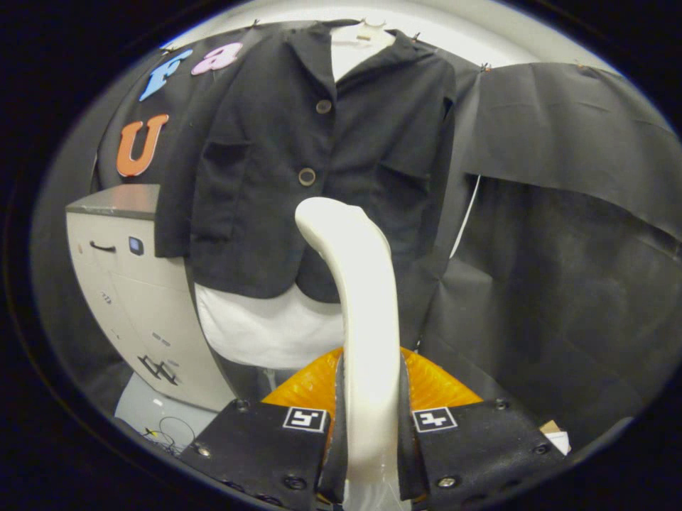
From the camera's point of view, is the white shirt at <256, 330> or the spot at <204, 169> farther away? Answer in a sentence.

Out of the spot at <204, 169> and the white shirt at <256, 330>, the one further from the camera is the white shirt at <256, 330>.

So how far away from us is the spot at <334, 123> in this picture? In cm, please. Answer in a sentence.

From the lens, the spot at <334, 123> is about 27.8 cm away.

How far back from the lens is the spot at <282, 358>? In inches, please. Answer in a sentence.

The distance from the camera to the spot at <282, 358> is 14.4 in.

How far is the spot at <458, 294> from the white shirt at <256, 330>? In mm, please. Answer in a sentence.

Measured point to point, the spot at <458, 294> and the white shirt at <256, 330> are 836 mm apart.

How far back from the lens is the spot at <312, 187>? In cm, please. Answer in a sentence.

Relative to the camera, the spot at <312, 187> sits at a depth of 30.3 cm.

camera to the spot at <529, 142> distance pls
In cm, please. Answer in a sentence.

The spot at <529, 142> sits 43.5 cm from the camera.

